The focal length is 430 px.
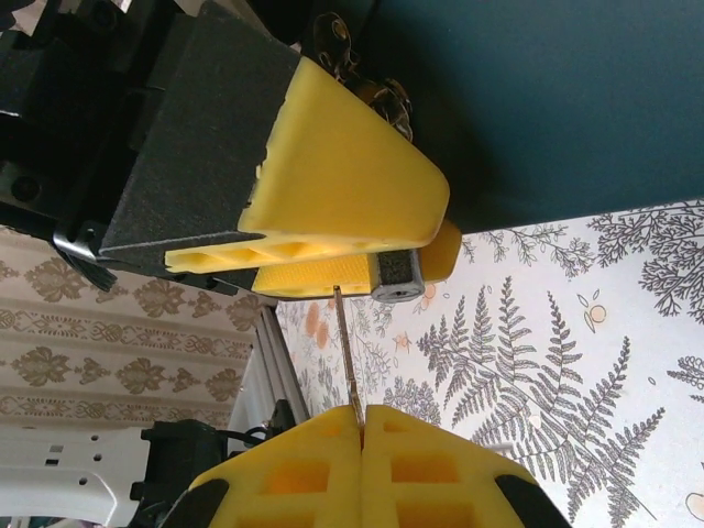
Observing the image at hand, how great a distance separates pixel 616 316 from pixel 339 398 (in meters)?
0.27

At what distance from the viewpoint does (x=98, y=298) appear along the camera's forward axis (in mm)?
618

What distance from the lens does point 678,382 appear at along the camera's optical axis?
151 millimetres

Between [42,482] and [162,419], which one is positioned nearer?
[42,482]

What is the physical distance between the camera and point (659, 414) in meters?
0.15

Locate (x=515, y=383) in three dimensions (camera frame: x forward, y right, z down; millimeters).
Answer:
(215, 81, 60)

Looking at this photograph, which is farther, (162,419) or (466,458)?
(162,419)

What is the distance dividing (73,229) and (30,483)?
0.34m

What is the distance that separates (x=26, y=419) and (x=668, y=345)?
808 mm

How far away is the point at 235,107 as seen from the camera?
0.285 feet

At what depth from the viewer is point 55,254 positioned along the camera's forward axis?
0.58m

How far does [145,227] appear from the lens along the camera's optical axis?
0.09 meters

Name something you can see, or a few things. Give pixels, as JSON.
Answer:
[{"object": "key", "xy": [347, 352]}, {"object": "short chain", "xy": [332, 40]}]

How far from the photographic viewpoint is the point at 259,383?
2.069 feet

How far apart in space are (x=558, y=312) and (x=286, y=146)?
0.17 meters

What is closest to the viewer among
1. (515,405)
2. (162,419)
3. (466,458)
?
(466,458)

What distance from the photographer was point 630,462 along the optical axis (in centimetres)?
15.9

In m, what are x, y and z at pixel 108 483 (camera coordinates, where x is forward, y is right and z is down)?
(0.355, -0.206, 0.184)
